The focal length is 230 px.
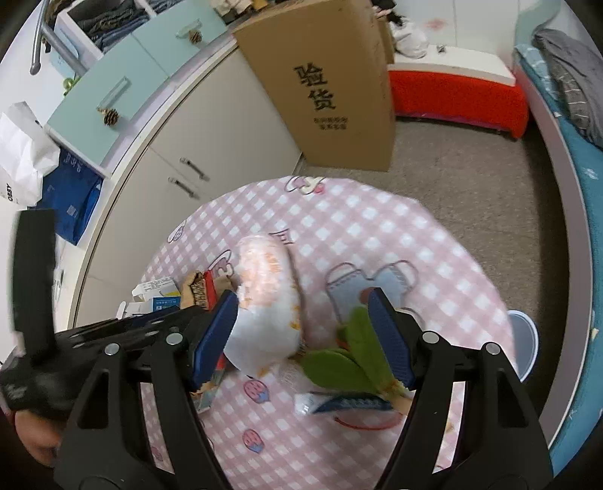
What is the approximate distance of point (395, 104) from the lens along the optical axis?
102.4 cm

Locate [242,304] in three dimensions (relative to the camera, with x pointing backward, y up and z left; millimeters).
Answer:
(-183, -60, 51)

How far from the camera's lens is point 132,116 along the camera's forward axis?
19.62 inches

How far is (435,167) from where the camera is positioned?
3.216 feet

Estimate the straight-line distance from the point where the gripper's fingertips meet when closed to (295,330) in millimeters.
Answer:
64

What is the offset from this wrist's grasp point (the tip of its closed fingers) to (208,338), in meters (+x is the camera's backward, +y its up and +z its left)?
(0.053, -0.003, 0.037)

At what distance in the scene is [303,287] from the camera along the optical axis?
0.755ft

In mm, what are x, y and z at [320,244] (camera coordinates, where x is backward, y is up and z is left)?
(-244, -13, -18)

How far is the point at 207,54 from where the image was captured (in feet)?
2.110

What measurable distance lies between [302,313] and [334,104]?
83.4 cm

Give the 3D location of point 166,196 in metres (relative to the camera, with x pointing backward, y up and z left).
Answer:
(-0.588, 0.104, 0.400)

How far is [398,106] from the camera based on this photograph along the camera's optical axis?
3.371ft

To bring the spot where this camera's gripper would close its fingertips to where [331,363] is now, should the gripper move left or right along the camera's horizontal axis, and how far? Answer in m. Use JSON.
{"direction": "right", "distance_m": 0.022}

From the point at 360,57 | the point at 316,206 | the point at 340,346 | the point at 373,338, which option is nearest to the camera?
the point at 373,338

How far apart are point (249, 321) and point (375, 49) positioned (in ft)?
2.948

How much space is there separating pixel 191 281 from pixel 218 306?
0.319 ft

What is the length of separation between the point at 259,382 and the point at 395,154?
117.2 cm

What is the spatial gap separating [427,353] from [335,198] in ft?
0.688

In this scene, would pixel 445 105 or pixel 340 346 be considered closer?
pixel 340 346

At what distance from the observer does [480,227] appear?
787 millimetres

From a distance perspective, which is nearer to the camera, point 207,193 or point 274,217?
point 274,217

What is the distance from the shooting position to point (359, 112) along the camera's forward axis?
807mm

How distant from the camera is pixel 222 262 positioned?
11.15 inches

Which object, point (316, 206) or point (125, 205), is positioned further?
point (125, 205)

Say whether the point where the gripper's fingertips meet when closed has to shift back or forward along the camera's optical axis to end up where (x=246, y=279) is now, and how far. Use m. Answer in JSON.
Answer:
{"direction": "forward", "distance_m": 0.065}

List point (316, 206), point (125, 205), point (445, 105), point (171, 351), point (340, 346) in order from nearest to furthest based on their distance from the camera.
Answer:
1. point (171, 351)
2. point (340, 346)
3. point (316, 206)
4. point (125, 205)
5. point (445, 105)

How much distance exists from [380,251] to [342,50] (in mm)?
692
